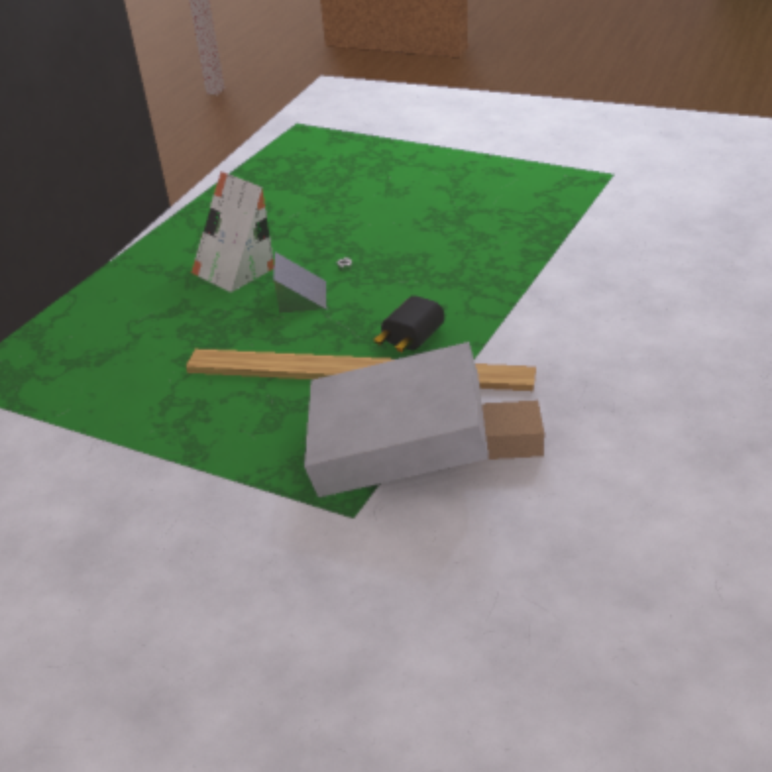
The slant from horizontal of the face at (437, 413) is 12 deg.
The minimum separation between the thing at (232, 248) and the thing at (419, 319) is 16.2 cm.
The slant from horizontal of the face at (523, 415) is 0 deg.
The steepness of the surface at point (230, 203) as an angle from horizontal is 56 deg.
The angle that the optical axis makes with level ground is 36 deg.
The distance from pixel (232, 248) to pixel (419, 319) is 21.4 cm.
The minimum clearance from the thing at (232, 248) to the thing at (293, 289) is 2.8 cm.
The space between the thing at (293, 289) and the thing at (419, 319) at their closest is 7.5 cm.
